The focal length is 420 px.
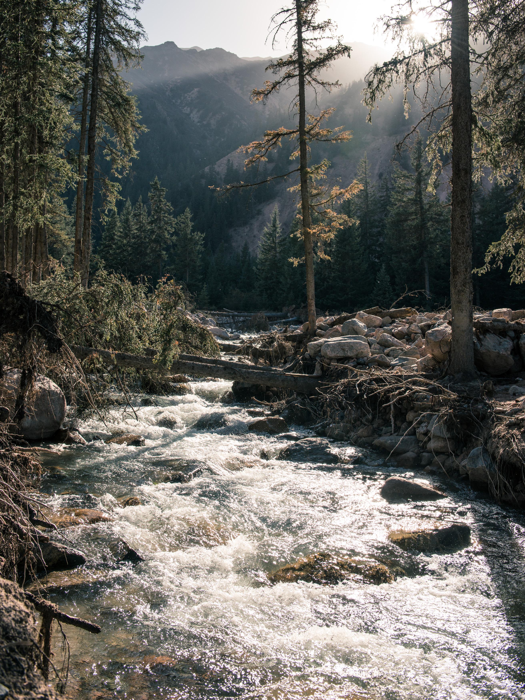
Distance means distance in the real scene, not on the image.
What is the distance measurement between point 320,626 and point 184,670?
110 centimetres

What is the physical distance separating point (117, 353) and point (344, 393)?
15.0ft

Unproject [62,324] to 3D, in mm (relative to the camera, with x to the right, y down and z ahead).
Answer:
(-2770, -348, 5863)

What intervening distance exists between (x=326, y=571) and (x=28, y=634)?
3101 millimetres

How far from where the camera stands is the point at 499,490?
17.6ft

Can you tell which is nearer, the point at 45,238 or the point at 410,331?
the point at 410,331

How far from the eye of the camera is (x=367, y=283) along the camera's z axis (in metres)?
37.2

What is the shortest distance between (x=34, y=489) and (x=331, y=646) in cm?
256

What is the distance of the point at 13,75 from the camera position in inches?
394

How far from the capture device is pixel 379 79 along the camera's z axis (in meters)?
7.95

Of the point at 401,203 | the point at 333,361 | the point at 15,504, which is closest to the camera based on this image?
the point at 15,504

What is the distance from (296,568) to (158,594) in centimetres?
129

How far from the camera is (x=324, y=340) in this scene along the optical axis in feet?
34.6

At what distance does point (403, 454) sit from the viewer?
23.3 ft

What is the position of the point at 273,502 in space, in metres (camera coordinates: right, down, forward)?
(0.15, 2.08, 5.74)

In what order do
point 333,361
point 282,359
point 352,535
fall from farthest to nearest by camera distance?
1. point 282,359
2. point 333,361
3. point 352,535

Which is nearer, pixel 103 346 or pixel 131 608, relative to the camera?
pixel 131 608

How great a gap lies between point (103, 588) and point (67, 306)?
430cm

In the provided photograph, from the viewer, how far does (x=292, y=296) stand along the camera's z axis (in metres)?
42.1

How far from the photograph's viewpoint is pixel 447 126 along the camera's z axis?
7.95m

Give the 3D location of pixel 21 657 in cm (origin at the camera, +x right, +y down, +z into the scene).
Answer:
(-82, 105, 145)

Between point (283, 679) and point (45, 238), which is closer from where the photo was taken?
point (283, 679)

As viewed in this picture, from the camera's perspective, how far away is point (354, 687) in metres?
2.73
